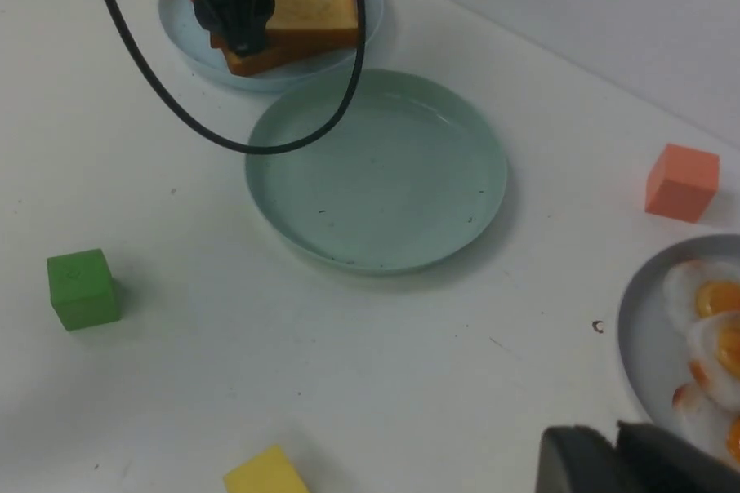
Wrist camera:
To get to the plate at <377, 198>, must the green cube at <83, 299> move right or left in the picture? right
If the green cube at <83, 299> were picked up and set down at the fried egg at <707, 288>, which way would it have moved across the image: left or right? right
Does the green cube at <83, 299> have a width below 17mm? no
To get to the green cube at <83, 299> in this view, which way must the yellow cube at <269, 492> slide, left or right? left
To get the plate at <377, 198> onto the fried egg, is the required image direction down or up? down
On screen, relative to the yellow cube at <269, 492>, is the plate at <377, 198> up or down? up
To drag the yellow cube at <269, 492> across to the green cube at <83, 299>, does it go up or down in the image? up
